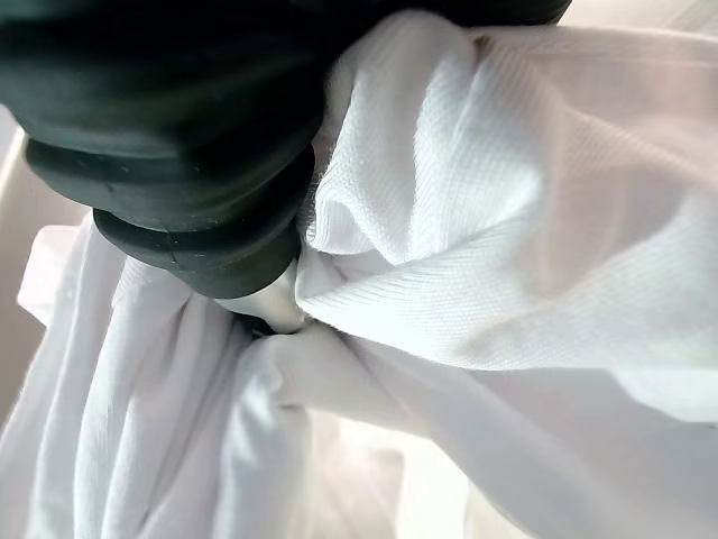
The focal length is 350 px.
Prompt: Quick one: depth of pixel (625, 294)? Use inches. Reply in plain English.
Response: Around 2.7 inches.

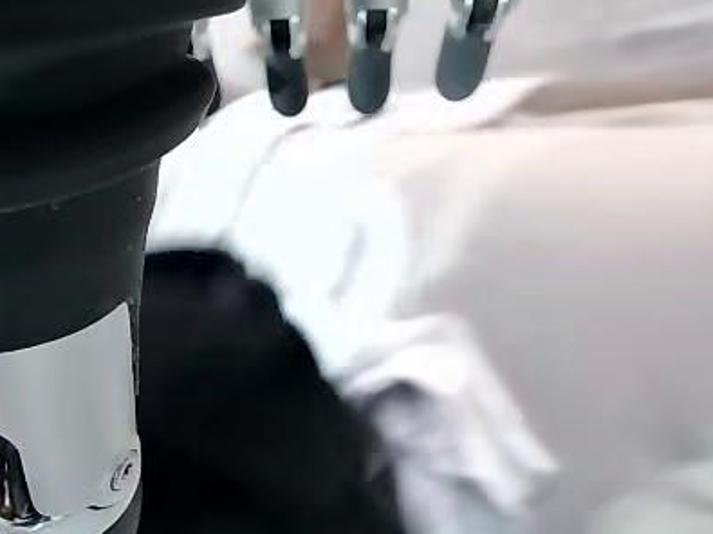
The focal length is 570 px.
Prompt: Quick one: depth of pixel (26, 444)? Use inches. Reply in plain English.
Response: Around 3.6 inches.

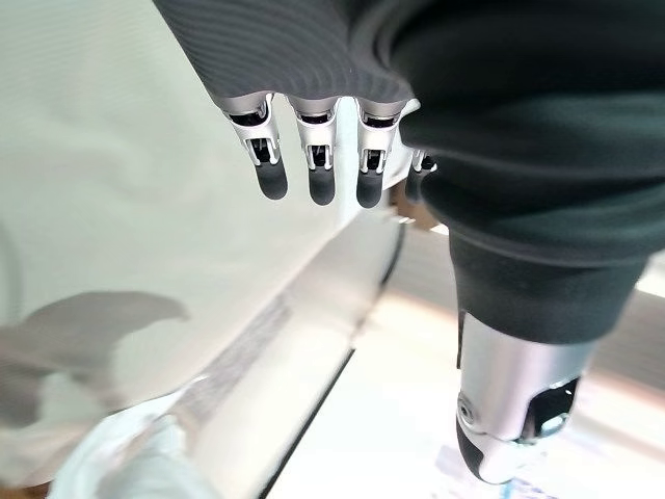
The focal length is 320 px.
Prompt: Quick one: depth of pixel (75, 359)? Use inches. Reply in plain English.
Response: Around 11.8 inches.

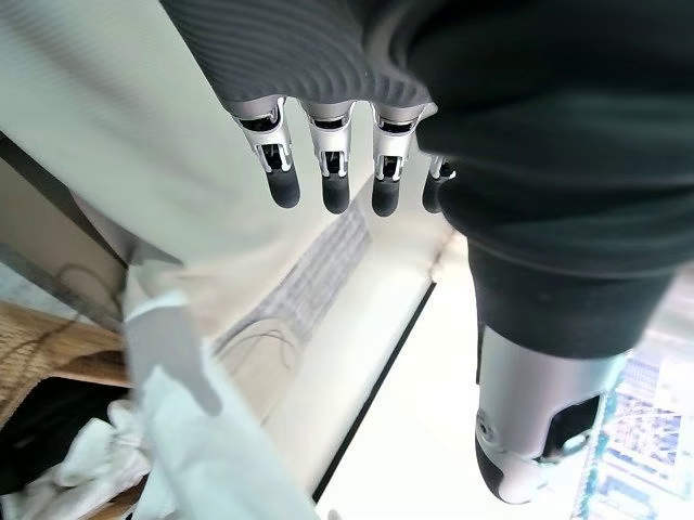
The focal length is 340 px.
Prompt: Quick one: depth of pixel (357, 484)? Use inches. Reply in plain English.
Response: Around 73.9 inches.

